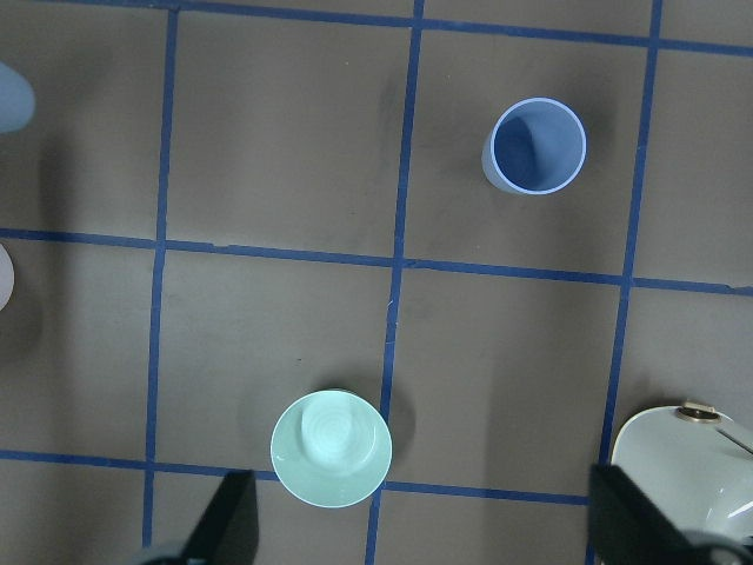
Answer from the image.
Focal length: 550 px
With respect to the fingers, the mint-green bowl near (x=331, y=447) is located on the left.
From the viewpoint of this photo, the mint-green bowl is fifty-eight centimetres away.
